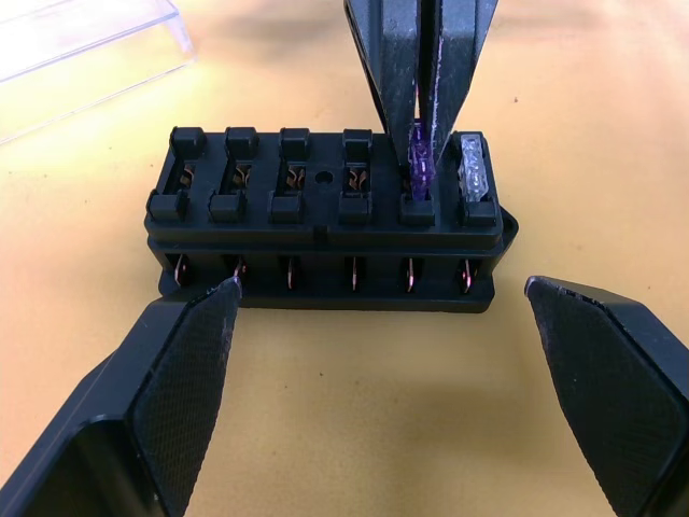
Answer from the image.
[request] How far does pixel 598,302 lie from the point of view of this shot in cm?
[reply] about 7.4 cm
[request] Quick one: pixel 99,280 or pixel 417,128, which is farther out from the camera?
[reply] pixel 99,280
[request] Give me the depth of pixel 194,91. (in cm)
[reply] about 17.4 cm
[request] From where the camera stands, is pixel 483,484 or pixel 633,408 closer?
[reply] pixel 633,408
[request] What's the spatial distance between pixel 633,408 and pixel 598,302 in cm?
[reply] about 1.8 cm
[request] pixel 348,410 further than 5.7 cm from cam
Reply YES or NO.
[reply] YES
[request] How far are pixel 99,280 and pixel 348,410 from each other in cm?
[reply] about 8.4 cm
